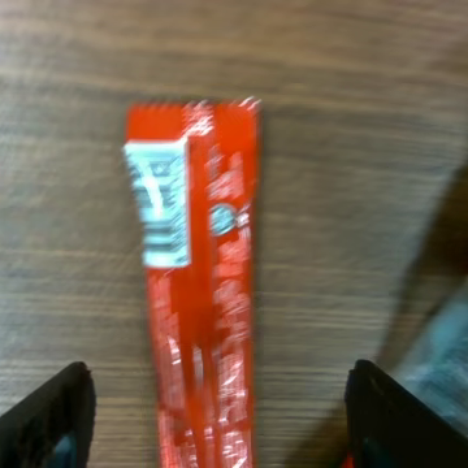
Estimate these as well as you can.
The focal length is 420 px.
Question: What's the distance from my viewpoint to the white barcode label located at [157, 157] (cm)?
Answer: 11.0 centimeters

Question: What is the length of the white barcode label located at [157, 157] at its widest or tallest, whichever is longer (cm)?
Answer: 3.3 centimeters

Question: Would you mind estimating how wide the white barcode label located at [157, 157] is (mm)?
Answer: 13 millimeters

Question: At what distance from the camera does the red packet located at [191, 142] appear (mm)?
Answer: 110 millimeters

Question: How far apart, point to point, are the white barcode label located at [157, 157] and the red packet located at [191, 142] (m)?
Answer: 0.010 meters

